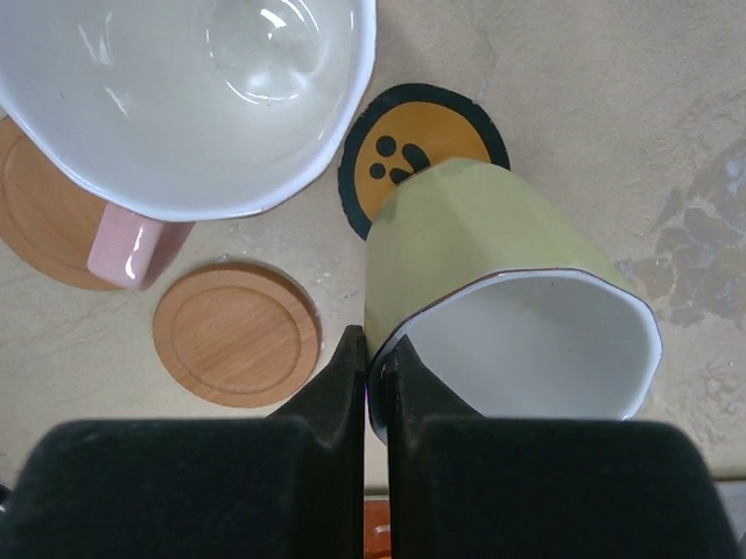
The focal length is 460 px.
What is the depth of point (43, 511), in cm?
3.0
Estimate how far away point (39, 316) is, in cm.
24.4
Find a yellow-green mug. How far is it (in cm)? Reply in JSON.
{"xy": [508, 303], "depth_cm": 16.7}
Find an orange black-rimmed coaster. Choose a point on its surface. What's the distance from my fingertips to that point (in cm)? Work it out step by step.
Where the fingertips would meet: pixel (377, 334), depth ≈ 15.0 cm
Orange black-rimmed coaster: pixel (415, 127), depth ≈ 21.1 cm
Ahead = object depth - fingertip depth = 21.1 - 15.0 = 6.1 cm
Right of the fingertips ≈ 1.7 cm
Down from the fingertips ≈ -8.9 cm
Distance = sqrt(ahead^2 + right^2 + down^2) = sqrt(6.1^2 + 1.7^2 + (-8.9)^2) = 10.9 cm
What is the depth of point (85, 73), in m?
0.12
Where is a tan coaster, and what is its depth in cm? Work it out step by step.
Pixel: (237, 331)
Edges: (154, 335), (319, 335)
Size in pixels = 319 - 154 = 165 px
Physical size ≈ 8.9 cm
Distance from the camera = focal length * physical size / size in pixels = 460 * 8.9 / 165 = 24.8 cm
